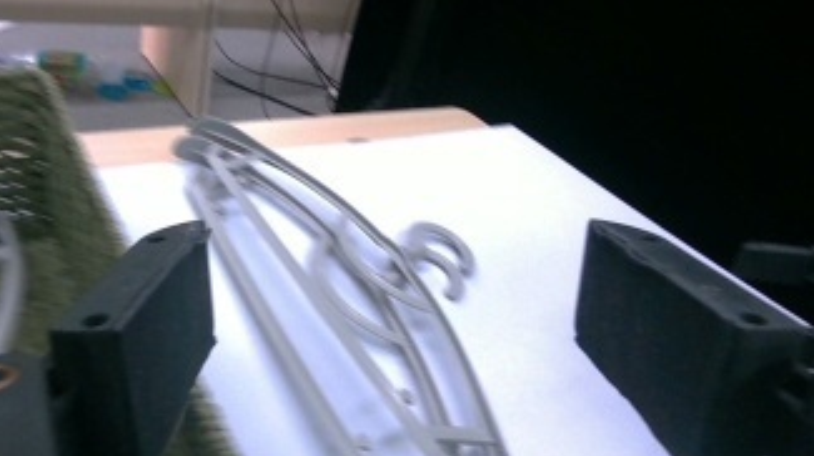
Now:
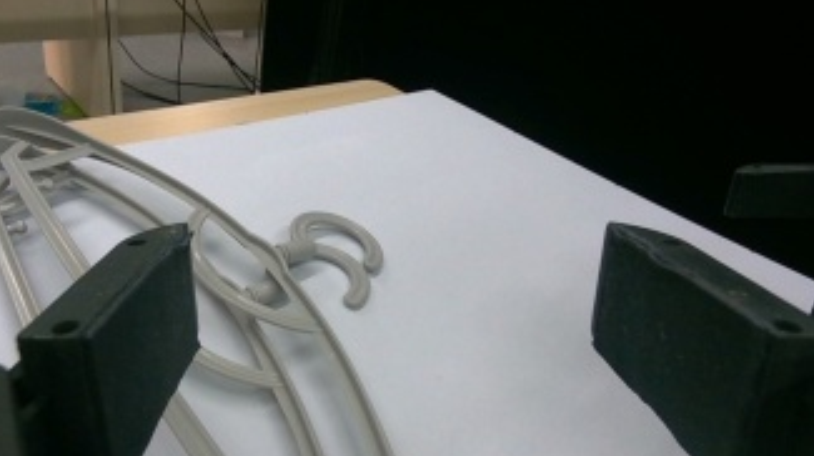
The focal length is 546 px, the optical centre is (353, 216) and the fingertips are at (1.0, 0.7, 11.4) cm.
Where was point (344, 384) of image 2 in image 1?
[451, 350]
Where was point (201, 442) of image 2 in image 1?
[368, 367]
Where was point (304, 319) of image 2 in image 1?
[422, 301]
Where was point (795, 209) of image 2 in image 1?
[786, 272]
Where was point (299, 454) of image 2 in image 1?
[422, 389]
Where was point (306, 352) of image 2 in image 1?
[423, 324]
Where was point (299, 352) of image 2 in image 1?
[418, 323]
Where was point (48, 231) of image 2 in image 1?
[253, 216]
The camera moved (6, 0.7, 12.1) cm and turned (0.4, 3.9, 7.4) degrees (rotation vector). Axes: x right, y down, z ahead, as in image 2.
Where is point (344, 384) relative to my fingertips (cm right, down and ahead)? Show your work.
Same point in image 1: (451, 350)
Lens distortion: small
Without the rotation = (451, 350) rotated by (-0.4, -3.9, -7.4) degrees = (430, 341)
Disparity in x = 430 - 344 = 86 px
Pixels from centre = 430 - 353 = 77 px
Depth = (focal length * move right - pixels from centre * move ahead) / disparity = (546 * 6 - 77 * 12.1) / 86 = (3276 - 931.7) / 86 = 2344.3 / 86 = 27.3 cm
Right of the camera = (x - centre x) * depth / focal length = (344 - 353) * 27.3 / 546 = -0.5 cm
Down from the camera = (y - centre y) * depth / focal length = (384 - 216) * 27.3 / 546 = 8.4 cm
From the fingertips = (right, down, depth) - fingertips = (-0.5, 8.4, 27.3) - (1.0, 0.7, 11.4) = (-1.5, 7.7, 15.9) cm
Between the fingers? no
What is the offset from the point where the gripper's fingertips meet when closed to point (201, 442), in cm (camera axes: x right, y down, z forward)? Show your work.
Same point in image 1: (368, 367)
Lens distortion: small
Without the rotation = (368, 367) rotated by (-0.4, -3.9, -7.4) degrees = (351, 370)
Disparity in x = 351 - 201 = 150 px
Pixels from centre = 351 - 353 = -2 px
Depth = (focal length * move right - pixels from centre * move ahead) / disparity = (546 * 6 - (-2) * 12.1) / 150 = (3276 - (-24.2)) / 150 = 3300.2 / 150 = 22.0 cm
Right of the camera = (x - centre x) * depth / focal length = (201 - 353) * 22.0 / 546 = -6.1 cm
Down from the camera = (y - centre y) * depth / focal length = (442 - 216) * 22.0 / 546 = 9.1 cm
From the fingertips = (right, down, depth) - fingertips = (-6.1, 9.1, 22.0) - (1.0, 0.7, 11.4) = (-7.1, 8.4, 10.6) cm
Between the fingers? no
